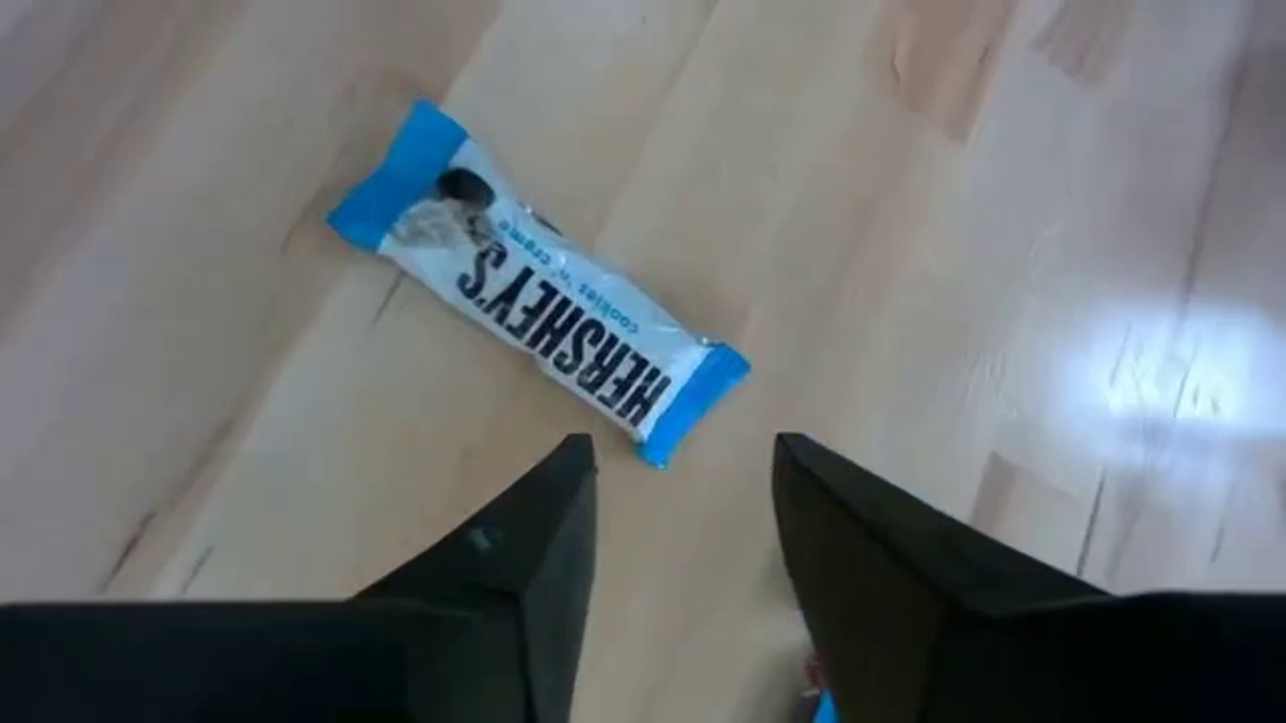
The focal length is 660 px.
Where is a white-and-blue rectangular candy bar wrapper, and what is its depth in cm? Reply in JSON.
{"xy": [435, 213], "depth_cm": 13.5}
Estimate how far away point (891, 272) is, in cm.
18.5
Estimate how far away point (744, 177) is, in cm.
17.2
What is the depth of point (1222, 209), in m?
0.233
